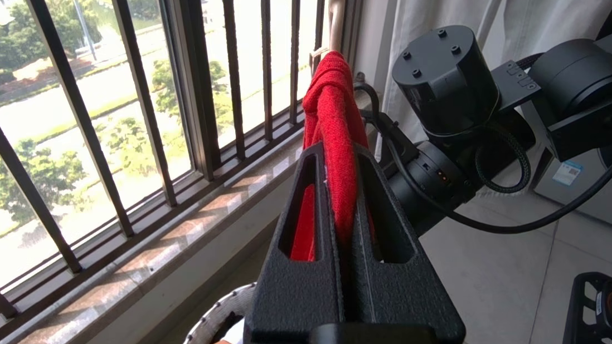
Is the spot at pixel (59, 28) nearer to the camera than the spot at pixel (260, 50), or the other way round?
The spot at pixel (59, 28).
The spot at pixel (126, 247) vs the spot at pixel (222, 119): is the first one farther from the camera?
No.
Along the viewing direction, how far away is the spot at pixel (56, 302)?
77.7 centimeters.
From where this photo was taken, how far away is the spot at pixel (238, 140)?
108.4 centimeters.
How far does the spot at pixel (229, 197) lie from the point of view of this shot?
110.1 centimeters.
